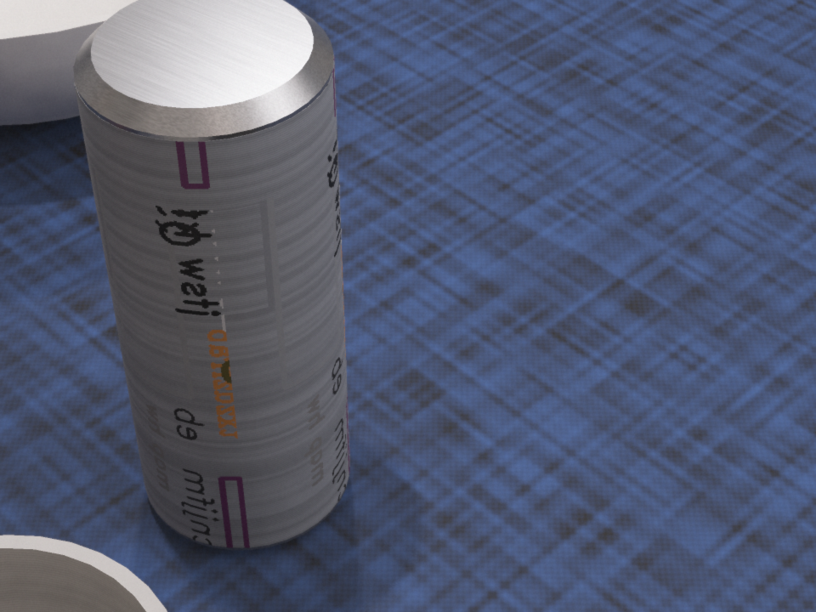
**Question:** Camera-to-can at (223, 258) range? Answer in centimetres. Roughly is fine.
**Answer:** 32

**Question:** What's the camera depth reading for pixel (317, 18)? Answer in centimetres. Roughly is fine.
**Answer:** 57

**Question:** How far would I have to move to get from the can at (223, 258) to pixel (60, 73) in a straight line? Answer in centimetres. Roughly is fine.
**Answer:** 17

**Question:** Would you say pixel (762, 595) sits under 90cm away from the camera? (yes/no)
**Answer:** Yes.

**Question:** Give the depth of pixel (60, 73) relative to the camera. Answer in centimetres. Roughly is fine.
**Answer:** 46

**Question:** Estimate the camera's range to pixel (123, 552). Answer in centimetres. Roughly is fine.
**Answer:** 39

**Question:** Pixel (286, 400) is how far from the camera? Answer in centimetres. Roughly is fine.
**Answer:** 35

